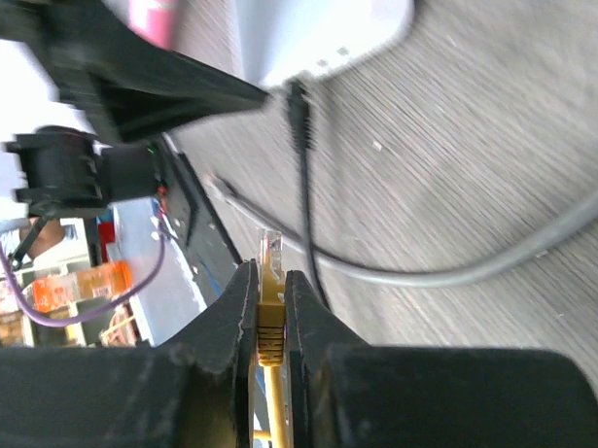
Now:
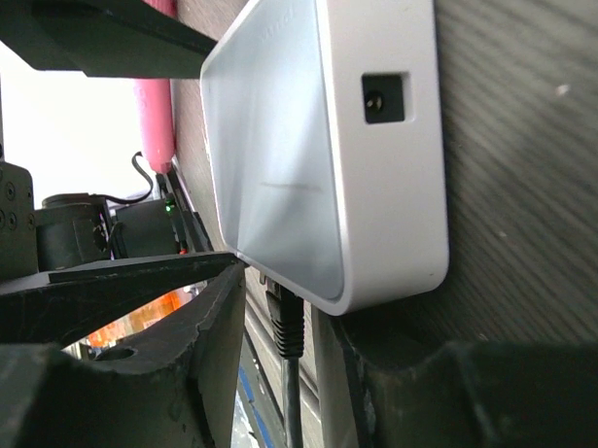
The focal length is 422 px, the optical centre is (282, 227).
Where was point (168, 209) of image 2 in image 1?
[151, 151]
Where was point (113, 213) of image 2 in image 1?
[99, 151]
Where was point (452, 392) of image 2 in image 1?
on the gripper
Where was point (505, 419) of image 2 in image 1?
on the gripper
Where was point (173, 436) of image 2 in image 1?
on the gripper
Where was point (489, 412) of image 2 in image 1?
on the gripper
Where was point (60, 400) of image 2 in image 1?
on the gripper
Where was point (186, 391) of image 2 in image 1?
on the gripper
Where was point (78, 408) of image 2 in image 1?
on the gripper
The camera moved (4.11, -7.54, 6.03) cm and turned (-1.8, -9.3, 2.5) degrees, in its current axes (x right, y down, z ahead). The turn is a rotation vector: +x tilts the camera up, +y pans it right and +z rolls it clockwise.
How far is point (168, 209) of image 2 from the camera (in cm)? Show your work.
In image 1: (151, 151)
Lens distortion: small
Corrected for the turn = (151, 151) rotated by (1.8, 9.3, -2.5) degrees = (219, 144)
Parallax in y = 144 - 209 = -65 px
Pixels from centre = 144 - 227 = -83 px
Depth = (focal length * move down - pixels from centre * move ahead) / parallax = (422 * (-7.54) - (-83) * 6.03) / (-65) = (-3181.88 - (-500.49)) / (-65) = -2681.39 / (-65) = 41.3 cm
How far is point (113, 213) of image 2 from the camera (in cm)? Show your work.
In image 1: (99, 151)
Lens distortion: small
Corrected for the turn = (99, 151) rotated by (1.8, 9.3, -2.5) degrees = (172, 148)
Parallax in y = 148 - 213 = -65 px
Pixels from centre = 148 - 227 = -79 px
Depth = (focal length * move down - pixels from centre * move ahead) / parallax = (422 * (-7.54) - (-79) * 6.03) / (-65) = (-3181.88 - (-476.37)) / (-65) = -2705.51 / (-65) = 41.6 cm
